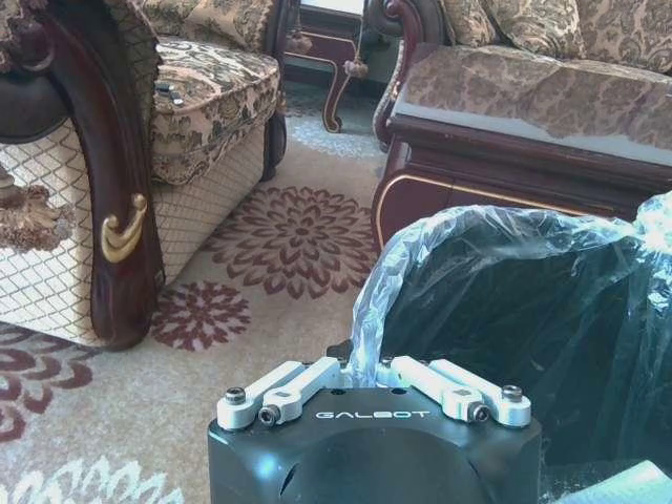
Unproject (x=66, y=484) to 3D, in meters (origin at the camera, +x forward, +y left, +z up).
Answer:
(0.606, 0.399, -0.335)

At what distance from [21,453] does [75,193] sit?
41.0 centimetres

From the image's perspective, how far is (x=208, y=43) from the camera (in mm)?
1096

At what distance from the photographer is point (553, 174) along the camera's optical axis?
0.605 metres

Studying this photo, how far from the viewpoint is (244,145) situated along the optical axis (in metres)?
1.141

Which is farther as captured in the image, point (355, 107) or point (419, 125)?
point (355, 107)

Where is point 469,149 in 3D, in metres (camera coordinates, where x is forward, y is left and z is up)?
(0.601, -0.193, 0.158)

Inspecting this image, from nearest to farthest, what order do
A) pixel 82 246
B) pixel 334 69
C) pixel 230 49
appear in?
pixel 82 246
pixel 230 49
pixel 334 69

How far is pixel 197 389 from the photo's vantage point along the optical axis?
0.765 meters

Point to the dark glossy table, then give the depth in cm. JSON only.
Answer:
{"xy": [504, 173], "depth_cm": 62.5}

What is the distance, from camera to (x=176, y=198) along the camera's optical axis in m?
0.848

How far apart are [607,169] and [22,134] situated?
29.09 inches

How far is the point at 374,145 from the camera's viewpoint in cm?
189.0

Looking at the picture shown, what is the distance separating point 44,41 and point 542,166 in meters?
0.636

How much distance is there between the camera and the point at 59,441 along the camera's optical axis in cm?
65.4

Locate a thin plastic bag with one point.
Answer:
(504, 316)

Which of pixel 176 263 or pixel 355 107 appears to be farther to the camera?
pixel 355 107

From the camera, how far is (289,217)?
1.284 meters

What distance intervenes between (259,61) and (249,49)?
0.259 feet
